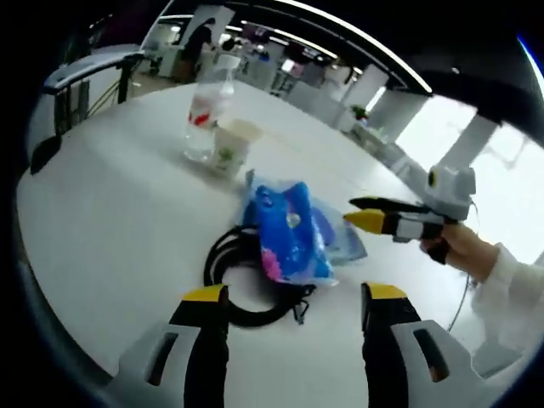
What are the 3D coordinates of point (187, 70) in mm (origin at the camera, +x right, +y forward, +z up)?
(-1947, 2273, 2656)

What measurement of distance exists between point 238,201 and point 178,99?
0.424 metres

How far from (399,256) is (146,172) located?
55.4cm

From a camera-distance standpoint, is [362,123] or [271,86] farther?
[362,123]

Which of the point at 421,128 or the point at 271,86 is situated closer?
the point at 271,86

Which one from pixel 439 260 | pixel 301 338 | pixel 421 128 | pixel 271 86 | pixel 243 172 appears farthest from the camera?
pixel 421 128

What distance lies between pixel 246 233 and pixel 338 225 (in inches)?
7.03

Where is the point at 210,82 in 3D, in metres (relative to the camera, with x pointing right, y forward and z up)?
(-0.107, 0.185, 0.173)

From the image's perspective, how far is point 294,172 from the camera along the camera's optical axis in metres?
0.393

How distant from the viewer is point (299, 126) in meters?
0.668

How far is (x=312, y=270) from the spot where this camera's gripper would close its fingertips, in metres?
0.065

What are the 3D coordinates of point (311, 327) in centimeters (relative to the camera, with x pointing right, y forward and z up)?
(2.7, 18.0, -14.0)

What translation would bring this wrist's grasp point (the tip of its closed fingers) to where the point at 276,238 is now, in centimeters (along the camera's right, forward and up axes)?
(-1.1, 7.7, 1.8)

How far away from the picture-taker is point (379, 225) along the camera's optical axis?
0.192 m

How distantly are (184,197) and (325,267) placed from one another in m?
0.199

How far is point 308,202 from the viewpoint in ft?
0.756

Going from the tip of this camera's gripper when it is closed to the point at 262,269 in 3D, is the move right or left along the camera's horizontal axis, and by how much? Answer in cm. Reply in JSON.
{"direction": "left", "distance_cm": 2.9}

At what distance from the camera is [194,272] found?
161mm

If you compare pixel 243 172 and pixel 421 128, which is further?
pixel 421 128

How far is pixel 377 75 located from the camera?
3810 millimetres

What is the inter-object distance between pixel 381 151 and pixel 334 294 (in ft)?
10.681

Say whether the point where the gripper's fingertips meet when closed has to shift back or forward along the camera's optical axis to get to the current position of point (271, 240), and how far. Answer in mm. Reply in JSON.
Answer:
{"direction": "forward", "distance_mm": 71}

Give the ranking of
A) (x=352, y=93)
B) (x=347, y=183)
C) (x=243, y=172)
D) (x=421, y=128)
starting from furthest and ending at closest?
(x=352, y=93) → (x=421, y=128) → (x=347, y=183) → (x=243, y=172)

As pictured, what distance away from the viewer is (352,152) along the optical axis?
0.806 m

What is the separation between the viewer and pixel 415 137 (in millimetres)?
2978

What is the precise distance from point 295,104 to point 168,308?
143.6 centimetres

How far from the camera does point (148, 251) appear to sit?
14.5 centimetres
